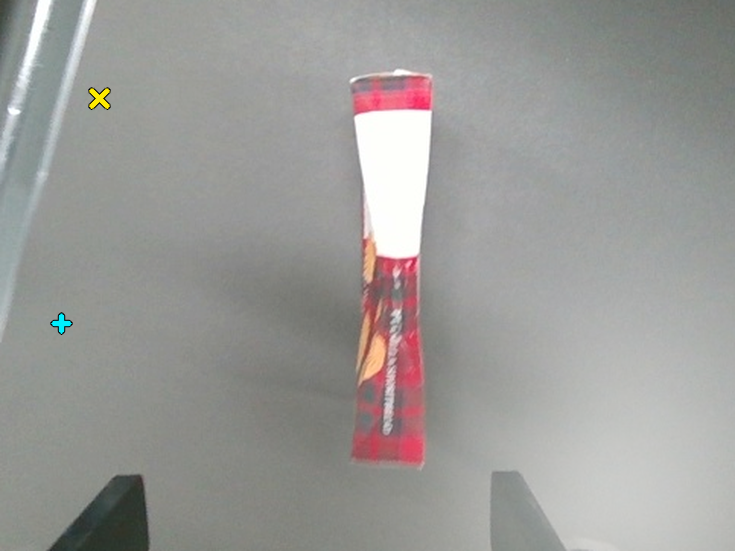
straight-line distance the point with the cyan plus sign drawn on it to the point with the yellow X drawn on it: 0.172 m
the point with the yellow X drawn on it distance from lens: 0.421 m
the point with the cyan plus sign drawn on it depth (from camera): 0.449 m
